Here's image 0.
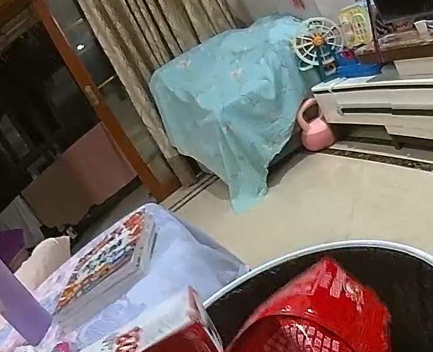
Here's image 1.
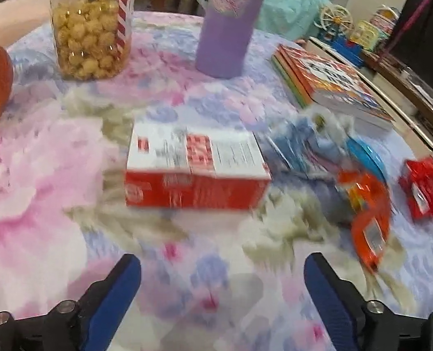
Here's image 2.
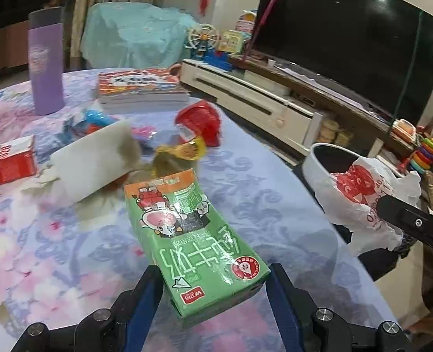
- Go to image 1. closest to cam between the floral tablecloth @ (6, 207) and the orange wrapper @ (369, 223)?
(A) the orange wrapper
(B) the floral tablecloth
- (B)
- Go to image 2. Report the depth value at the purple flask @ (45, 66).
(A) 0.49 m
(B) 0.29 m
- (B)
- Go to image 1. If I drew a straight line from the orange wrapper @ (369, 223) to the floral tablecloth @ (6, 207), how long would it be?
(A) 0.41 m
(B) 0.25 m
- (B)
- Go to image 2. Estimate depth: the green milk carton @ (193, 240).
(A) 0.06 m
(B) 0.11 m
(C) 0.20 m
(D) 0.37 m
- (B)
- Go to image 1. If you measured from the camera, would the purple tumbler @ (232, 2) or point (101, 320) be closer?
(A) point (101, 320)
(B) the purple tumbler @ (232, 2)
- (A)
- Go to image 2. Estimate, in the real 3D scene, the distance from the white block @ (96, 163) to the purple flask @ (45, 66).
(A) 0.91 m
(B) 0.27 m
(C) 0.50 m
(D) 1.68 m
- (B)
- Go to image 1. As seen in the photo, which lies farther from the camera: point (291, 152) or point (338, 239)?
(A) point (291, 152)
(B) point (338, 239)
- (A)
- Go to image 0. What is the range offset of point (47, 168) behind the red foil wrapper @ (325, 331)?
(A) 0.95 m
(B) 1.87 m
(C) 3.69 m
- (C)
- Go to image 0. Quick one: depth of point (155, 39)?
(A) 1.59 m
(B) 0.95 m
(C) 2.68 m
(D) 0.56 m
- (C)
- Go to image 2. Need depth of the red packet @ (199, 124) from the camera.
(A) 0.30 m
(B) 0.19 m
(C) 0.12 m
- (A)
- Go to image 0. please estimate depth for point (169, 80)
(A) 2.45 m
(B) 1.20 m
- (A)
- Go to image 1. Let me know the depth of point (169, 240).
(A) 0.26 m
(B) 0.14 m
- (B)
